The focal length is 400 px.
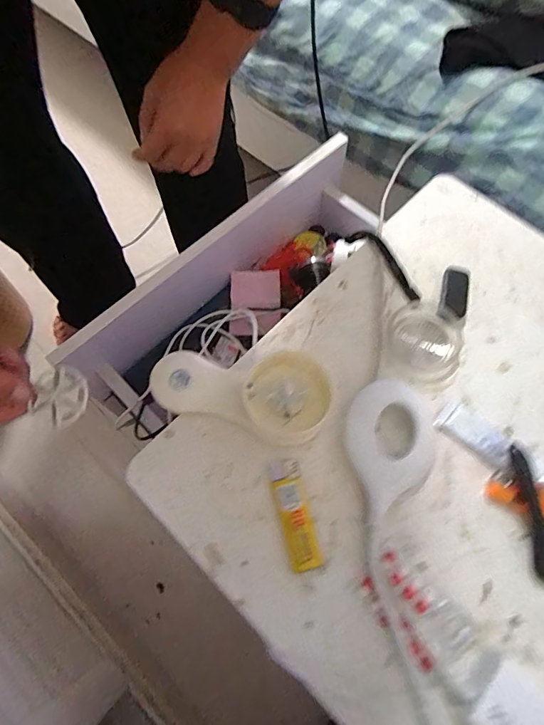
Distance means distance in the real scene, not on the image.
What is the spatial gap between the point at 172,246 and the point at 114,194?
198 mm

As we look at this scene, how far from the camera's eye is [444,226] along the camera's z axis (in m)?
0.44

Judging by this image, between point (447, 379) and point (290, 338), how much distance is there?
0.15 m

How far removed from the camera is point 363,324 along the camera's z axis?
1.267 feet

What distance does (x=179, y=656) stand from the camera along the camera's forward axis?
0.66 m

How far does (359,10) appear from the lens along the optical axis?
572mm

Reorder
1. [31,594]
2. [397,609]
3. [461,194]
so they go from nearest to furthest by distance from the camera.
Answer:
[397,609], [461,194], [31,594]

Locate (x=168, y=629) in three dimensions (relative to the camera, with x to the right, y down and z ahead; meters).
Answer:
(-0.176, 0.454, 0.688)

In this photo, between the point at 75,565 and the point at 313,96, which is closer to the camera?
the point at 313,96

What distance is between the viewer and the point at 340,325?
38.7cm

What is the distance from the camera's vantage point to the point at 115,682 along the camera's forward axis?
21.37 inches

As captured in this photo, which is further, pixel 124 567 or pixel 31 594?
pixel 124 567

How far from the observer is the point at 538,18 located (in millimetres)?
526

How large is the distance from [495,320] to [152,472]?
350 mm

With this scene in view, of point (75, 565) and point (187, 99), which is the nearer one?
point (187, 99)

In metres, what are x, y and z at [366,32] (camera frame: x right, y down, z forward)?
(0.132, -0.461, 0.566)

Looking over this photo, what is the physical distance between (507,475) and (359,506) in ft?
0.41

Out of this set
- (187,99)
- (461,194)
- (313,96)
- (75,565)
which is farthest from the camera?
(75,565)

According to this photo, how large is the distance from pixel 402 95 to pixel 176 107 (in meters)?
0.32

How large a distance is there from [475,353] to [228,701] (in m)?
0.65

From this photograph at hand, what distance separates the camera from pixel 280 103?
26.22 inches

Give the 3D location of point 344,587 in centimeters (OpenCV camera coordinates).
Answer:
(5.5, 17.1, 30.7)

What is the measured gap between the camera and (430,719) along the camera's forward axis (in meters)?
0.27
